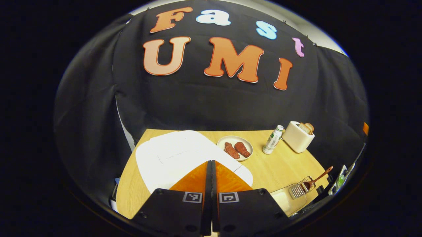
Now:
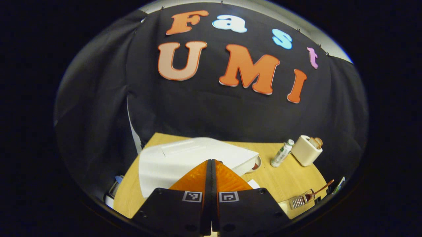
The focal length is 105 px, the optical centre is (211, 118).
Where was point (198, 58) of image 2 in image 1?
[183, 53]
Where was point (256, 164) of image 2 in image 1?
[248, 151]
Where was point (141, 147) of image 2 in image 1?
[134, 145]
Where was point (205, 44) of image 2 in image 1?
[188, 38]
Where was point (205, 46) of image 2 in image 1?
[189, 40]
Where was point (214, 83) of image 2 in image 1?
[199, 75]
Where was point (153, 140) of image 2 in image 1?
[145, 137]
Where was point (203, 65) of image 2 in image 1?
[187, 59]
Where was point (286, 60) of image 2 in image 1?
[271, 49]
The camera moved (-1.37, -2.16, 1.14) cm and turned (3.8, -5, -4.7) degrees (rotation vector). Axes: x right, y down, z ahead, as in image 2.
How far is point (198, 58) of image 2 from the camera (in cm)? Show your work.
Same point in image 1: (183, 53)
Lens distortion: too large to triangulate
Depth ≈ 50.6 cm
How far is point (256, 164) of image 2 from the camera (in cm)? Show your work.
Same point in image 1: (248, 151)
Lens distortion: too large to triangulate
Depth ≈ 48.9 cm
